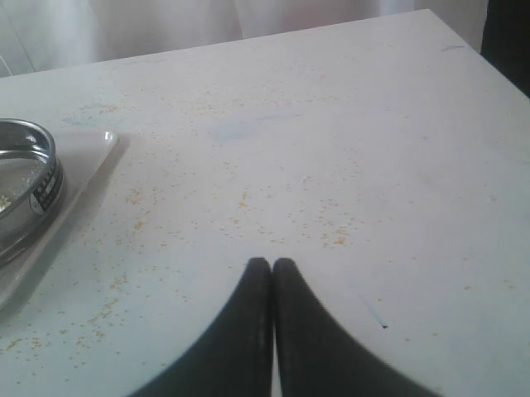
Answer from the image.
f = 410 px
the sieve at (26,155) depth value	18 inches.
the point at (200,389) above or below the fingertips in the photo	Below.
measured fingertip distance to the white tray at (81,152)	16 inches.
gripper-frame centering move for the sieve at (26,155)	10 inches left, then 2 inches down.
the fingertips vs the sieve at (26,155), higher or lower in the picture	Lower.
